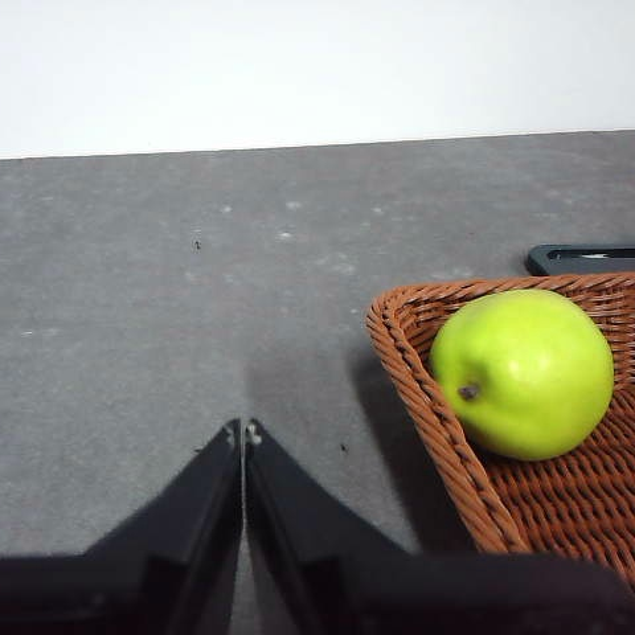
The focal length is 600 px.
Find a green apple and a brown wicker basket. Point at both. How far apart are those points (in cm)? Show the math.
Green apple: pixel (519, 357), depth ≈ 23.6 cm
Brown wicker basket: pixel (584, 503), depth ≈ 25.0 cm
Offset in the image plane ≈ 7.0 cm
Depth offset = 25.0 − 23.6 = 1.4 cm
Straight-line distance = √(offset in the image plane² + depth offset²) = √(7.0² + 1.4²) = 7.1 cm
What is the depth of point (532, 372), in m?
0.234
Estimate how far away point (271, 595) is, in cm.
9.5
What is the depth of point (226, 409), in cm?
32.6
